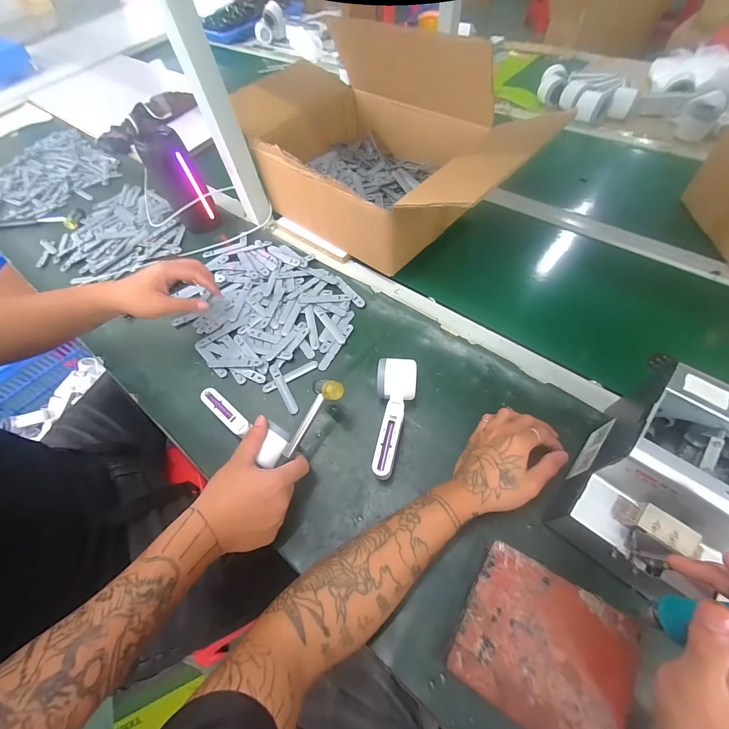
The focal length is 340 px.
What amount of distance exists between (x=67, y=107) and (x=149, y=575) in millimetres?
1779

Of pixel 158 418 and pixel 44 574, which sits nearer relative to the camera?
pixel 44 574

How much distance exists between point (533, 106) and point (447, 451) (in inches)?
40.28

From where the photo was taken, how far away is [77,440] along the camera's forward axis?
1.970 feet

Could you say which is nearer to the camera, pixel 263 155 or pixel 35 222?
pixel 263 155

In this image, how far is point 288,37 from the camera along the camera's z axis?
1363 millimetres

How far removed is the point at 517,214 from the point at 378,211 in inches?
16.38

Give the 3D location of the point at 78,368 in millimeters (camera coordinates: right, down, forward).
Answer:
(-1020, 16, 1192)

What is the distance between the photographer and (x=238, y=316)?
616 mm

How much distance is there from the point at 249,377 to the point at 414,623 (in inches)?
15.83

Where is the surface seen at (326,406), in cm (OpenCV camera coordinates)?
(-5.9, 6.5, 51.5)

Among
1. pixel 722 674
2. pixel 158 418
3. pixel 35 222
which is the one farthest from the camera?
pixel 35 222

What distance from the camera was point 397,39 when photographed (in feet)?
1.968

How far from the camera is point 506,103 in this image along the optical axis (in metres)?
0.944

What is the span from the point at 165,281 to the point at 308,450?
0.331 metres

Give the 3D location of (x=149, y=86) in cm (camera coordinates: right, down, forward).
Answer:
(-89.5, -115.1, 141.7)

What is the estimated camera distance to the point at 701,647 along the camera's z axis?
225 millimetres

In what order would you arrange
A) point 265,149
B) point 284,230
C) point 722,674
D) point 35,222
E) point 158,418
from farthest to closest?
point 35,222, point 284,230, point 265,149, point 158,418, point 722,674

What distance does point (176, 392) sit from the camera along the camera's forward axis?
54.8 cm

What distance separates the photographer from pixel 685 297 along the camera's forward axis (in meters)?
0.608

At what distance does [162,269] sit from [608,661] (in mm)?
703

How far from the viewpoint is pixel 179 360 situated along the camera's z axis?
0.580 meters
